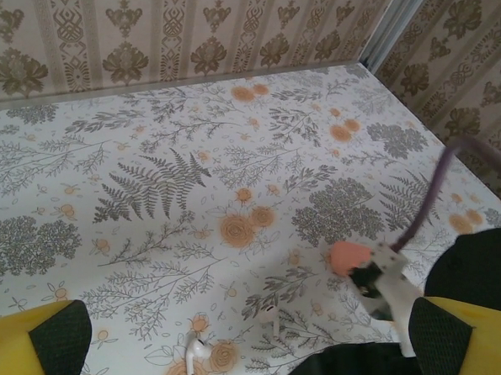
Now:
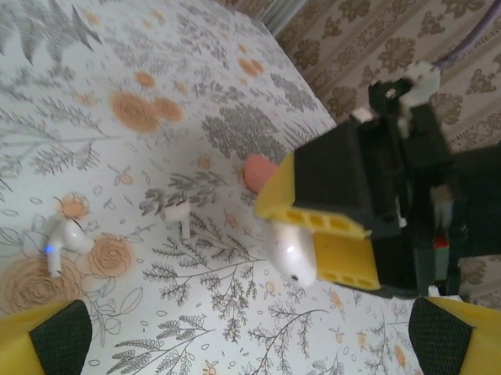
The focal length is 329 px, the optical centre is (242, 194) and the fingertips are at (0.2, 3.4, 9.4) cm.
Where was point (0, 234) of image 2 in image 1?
[162, 350]
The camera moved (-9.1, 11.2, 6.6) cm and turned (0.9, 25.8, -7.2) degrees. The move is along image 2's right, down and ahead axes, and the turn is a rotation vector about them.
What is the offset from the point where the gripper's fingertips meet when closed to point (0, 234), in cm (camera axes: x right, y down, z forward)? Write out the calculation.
Same point in image 1: (162, 350)
Lens distortion: small
Without the rotation = (162, 350) rotated by (-0.9, -25.8, 7.2) degrees = (-59, 376)
Parallax in y = 376 - 234 = 142 px
Pixels from centre = 376 - 194 = 182 px
Depth = (focal length * move down - pixels from centre * move ahead) / parallax = (329 * 11.2 - 182 * 6.6) / 142 = (3684.8 - 1201.2) / 142 = 2483.6 / 142 = 17.5 cm
Right of the camera ~ -13.1 cm
Down from the camera ~ 2.1 cm
Offset = (right, down, depth) - fingertips = (-13.1, 2.1, 17.5) - (0.2, 3.4, 9.4) = (-13.3, -1.3, 8.1) cm
Between the fingers? no
